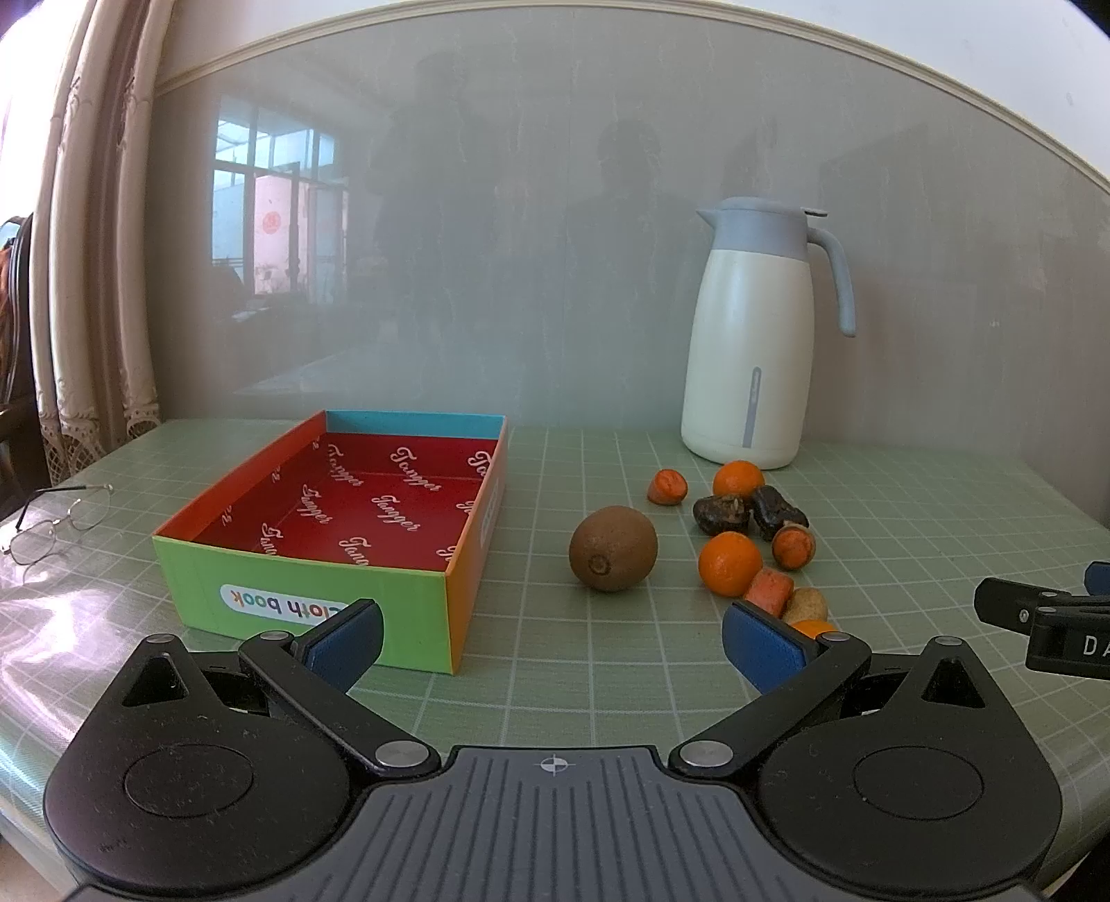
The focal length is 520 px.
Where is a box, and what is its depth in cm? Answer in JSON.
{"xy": [379, 505], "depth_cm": 38.1}
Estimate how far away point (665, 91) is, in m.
0.460
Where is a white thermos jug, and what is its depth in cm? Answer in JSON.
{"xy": [749, 364], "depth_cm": 44.6}
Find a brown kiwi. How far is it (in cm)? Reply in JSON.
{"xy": [615, 546], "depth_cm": 28.0}
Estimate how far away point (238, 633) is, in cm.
22.5
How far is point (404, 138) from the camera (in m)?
0.499
